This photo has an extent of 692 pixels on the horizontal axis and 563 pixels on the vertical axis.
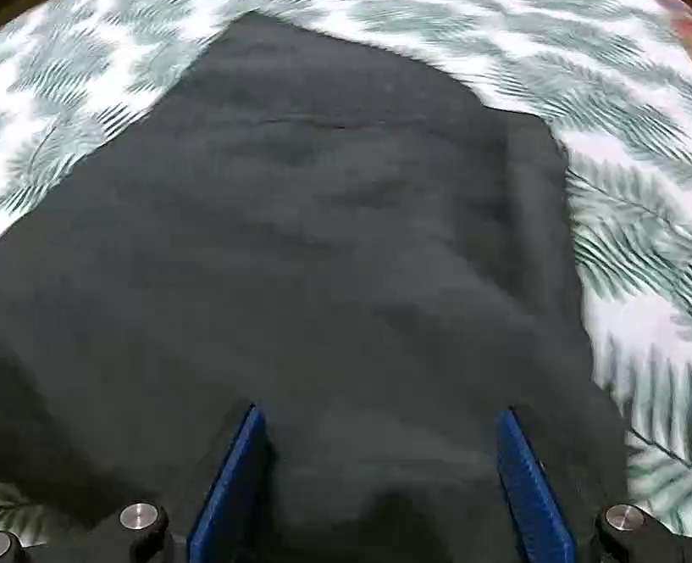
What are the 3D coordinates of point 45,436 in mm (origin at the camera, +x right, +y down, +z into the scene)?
(-83, 42, 123)

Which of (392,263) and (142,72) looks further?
(142,72)

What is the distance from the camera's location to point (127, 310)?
0.488 feet

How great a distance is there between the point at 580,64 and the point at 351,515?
0.543 meters

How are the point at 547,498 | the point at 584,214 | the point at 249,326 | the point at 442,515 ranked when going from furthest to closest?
the point at 584,214
the point at 249,326
the point at 442,515
the point at 547,498

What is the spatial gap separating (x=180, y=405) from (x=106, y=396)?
2.2cm

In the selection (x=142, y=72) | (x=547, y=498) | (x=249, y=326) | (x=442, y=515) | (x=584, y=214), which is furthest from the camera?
(x=142, y=72)

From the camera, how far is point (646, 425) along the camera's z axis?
0.605ft

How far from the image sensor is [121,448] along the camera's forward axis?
12.1 centimetres

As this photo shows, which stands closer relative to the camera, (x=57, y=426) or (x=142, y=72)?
(x=57, y=426)

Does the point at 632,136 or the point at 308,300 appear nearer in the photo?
the point at 308,300

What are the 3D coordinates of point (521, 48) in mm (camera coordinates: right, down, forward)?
(193, -262, 526)

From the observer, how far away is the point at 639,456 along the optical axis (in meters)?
0.175

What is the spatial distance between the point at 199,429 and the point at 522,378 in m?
0.085

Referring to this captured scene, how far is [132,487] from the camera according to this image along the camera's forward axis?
116 millimetres

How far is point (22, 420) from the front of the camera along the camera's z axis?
0.408 ft

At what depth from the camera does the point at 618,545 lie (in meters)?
0.065

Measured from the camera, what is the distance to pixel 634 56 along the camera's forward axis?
51.3 centimetres

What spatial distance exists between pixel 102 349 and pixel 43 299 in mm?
32

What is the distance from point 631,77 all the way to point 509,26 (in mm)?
182

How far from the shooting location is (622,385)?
0.657ft

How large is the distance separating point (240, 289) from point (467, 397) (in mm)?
74

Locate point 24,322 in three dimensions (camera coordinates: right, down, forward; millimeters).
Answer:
(-100, 12, 141)
